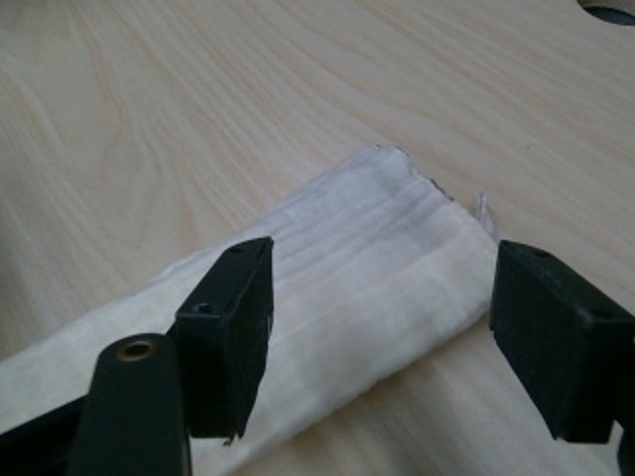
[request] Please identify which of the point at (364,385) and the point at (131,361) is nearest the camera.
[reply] the point at (131,361)
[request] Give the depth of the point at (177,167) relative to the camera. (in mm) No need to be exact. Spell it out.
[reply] one hundred ninety-two millimetres
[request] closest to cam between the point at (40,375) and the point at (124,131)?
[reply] the point at (40,375)
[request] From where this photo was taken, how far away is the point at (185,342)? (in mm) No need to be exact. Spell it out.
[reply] sixty-nine millimetres
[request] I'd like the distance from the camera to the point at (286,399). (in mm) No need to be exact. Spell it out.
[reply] one hundred thirty-five millimetres
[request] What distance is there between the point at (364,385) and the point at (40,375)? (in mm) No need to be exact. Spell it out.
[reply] one hundred nine millimetres
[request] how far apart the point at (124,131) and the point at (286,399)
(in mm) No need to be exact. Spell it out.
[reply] one hundred forty-eight millimetres
